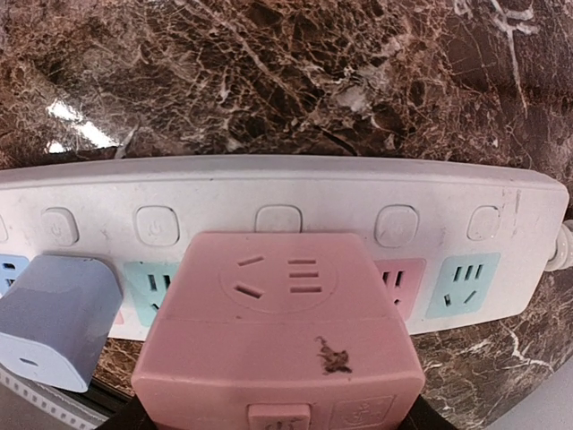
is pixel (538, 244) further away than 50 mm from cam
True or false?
true

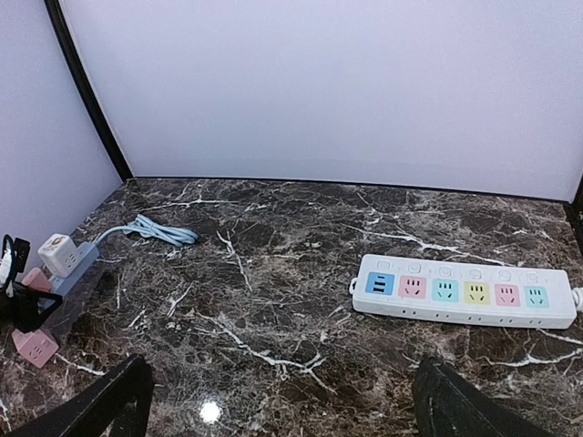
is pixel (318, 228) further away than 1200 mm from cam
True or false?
false

